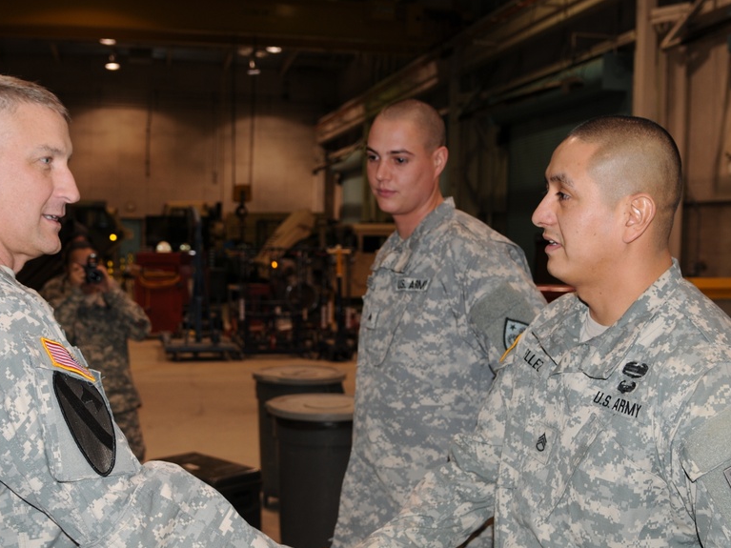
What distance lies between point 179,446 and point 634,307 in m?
5.81

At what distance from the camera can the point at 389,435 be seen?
8.85ft

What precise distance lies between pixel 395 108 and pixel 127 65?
2045 centimetres

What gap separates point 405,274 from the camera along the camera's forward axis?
2773mm

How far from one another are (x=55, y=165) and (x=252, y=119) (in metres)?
20.0

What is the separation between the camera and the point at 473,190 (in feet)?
41.8

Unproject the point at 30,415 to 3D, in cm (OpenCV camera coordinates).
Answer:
(-55, 23, 133)

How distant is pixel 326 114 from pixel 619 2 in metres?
14.4

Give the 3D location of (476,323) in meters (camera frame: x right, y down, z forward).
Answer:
(0.35, 0.16, 2.60)

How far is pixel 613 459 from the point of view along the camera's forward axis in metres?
1.60

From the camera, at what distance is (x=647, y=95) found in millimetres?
8099

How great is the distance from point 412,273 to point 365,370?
0.38m

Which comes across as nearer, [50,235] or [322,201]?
[50,235]

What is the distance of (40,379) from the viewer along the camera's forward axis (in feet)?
4.42

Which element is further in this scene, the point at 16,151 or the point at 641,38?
the point at 641,38

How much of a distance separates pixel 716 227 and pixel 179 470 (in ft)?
24.2

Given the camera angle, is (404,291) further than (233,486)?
No

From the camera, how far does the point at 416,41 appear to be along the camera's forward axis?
12.7 metres

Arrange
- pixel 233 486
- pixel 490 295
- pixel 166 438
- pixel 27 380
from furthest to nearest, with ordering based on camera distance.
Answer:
1. pixel 166 438
2. pixel 233 486
3. pixel 490 295
4. pixel 27 380

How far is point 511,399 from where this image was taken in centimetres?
194

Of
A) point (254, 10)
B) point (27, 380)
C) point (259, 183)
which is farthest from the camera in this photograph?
point (259, 183)

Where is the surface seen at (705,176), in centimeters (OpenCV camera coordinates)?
(326, -93, 805)

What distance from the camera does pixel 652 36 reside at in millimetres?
8160
